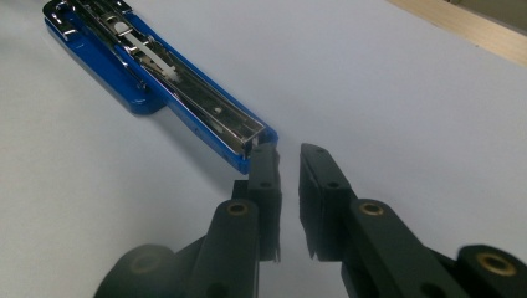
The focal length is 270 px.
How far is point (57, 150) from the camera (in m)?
0.154
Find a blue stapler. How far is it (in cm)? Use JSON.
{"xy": [154, 78], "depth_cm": 14.8}
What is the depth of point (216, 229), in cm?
6.3
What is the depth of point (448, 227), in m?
0.146
